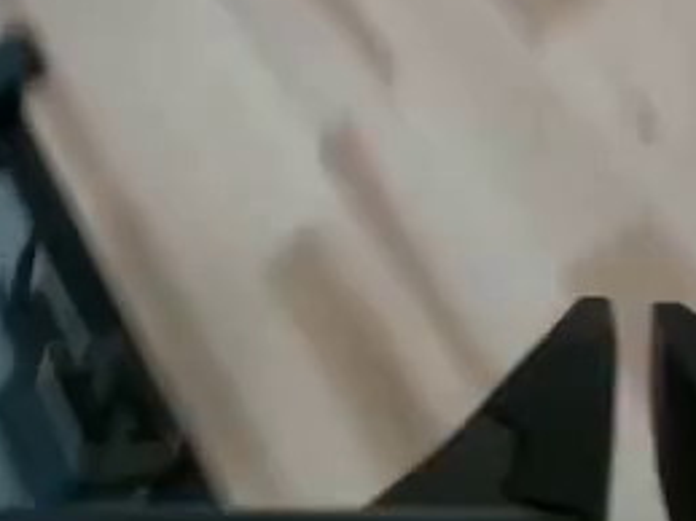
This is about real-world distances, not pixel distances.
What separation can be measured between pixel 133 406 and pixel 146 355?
0.112 feet

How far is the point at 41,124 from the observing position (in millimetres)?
400

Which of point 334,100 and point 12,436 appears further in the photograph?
point 334,100

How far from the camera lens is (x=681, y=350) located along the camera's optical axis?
8.5cm

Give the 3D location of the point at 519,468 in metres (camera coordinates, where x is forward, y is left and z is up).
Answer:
(0.064, -0.013, -0.015)

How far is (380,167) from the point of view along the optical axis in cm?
32.2

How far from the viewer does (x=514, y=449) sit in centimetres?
6.7

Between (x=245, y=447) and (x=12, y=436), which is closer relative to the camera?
(x=12, y=436)

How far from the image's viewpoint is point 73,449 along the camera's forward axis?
29.8cm

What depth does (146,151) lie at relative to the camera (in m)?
0.373

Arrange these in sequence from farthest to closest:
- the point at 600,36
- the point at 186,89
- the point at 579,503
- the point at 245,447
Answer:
the point at 186,89
the point at 245,447
the point at 600,36
the point at 579,503

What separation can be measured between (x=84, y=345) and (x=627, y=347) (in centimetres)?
19.9

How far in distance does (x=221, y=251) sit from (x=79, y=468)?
9.1cm

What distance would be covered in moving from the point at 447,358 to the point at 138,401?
10.9cm

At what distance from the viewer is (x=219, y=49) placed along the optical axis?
14.32 inches

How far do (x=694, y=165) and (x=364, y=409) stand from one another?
0.140 m

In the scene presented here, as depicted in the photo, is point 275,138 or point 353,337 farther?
point 275,138

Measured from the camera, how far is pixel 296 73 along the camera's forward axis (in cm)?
34.5

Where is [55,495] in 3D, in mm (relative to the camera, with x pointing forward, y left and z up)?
(300, 86, -71)

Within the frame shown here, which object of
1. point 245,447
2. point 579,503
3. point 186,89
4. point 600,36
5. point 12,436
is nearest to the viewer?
point 579,503

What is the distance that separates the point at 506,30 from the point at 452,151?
4.8 centimetres

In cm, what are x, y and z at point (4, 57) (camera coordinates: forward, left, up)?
(40.4, 14.1, 8.7)

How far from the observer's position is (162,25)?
379mm
